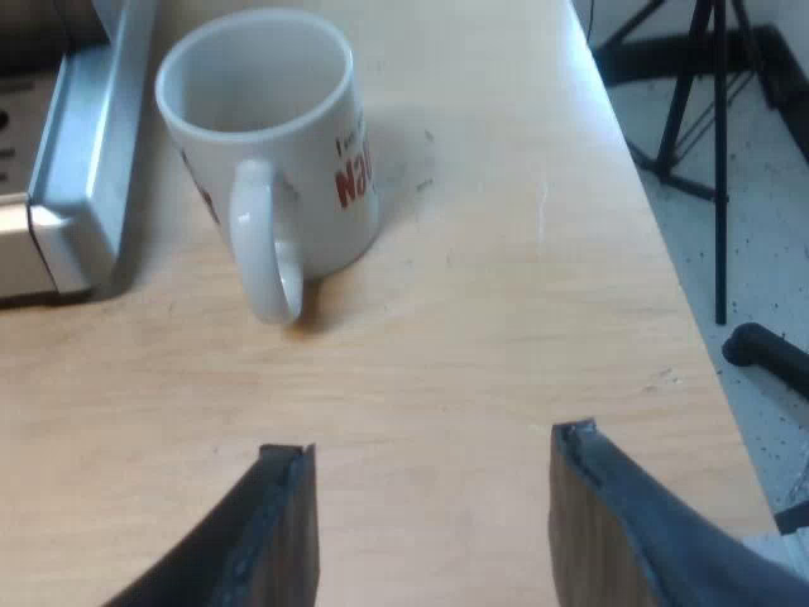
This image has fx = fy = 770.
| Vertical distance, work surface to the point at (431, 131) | 0.0 in |
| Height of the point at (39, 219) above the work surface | 2.1 in |
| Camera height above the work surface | 11.5 in |
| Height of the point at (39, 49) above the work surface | 2.3 in |
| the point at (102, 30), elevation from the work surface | 2.5 in |
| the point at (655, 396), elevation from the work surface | 0.0 in |
